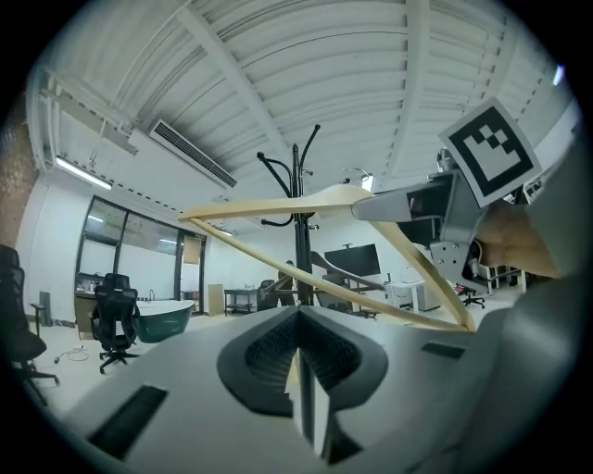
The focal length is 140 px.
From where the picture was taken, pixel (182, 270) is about 5.31 m away.
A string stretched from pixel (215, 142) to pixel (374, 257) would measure 5.17 m.
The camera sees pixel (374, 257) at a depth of 4.06 m.
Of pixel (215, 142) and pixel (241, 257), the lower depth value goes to pixel (215, 142).
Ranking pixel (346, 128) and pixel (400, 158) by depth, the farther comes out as pixel (400, 158).
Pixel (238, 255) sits 7.20 m from the camera.
